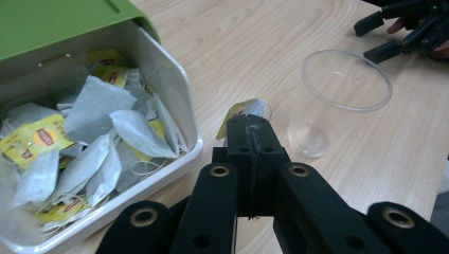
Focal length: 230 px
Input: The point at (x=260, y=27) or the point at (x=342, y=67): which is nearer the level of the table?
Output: point at (x=260, y=27)
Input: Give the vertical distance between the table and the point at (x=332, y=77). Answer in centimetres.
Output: 6.9
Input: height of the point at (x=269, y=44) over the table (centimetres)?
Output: 0.0
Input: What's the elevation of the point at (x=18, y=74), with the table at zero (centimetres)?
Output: 7.6
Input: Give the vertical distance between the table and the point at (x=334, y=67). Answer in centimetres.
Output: 7.9
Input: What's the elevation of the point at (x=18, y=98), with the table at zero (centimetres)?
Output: 6.3
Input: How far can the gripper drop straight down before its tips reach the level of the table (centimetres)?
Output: 12.0
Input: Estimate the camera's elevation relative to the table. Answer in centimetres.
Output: 21.5
